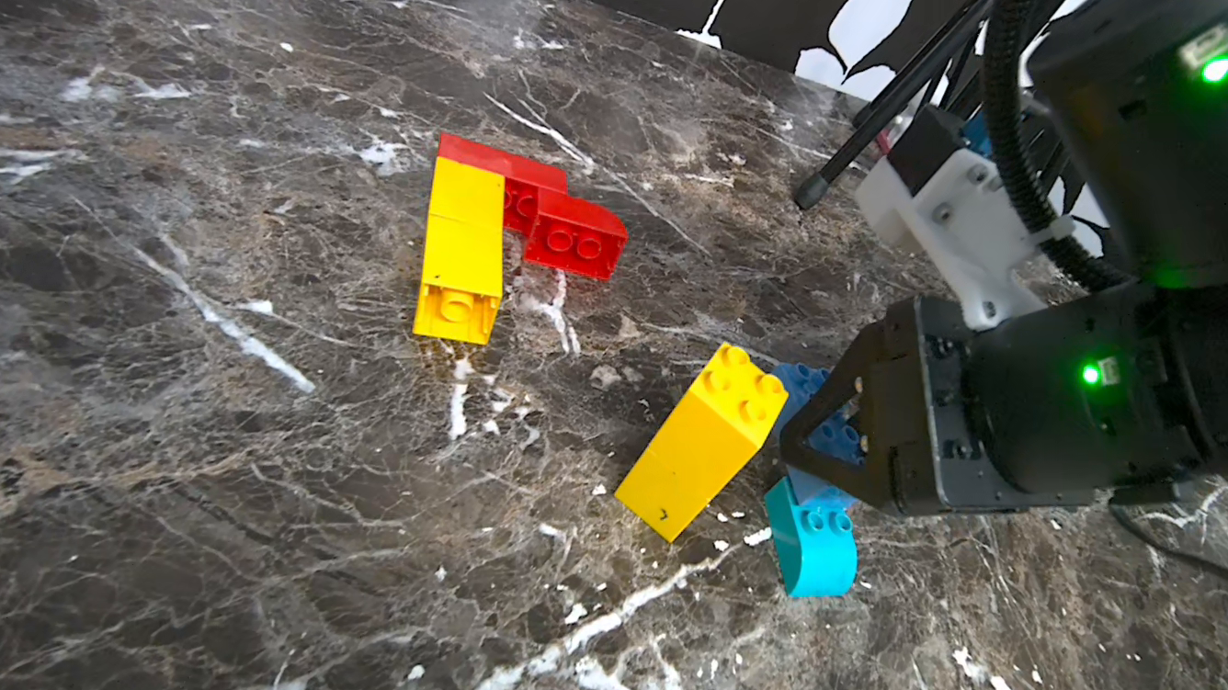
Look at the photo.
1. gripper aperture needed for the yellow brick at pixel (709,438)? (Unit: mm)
31 millimetres.
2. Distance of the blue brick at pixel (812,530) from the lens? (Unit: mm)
278 millimetres.
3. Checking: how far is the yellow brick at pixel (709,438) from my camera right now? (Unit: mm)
223 millimetres.
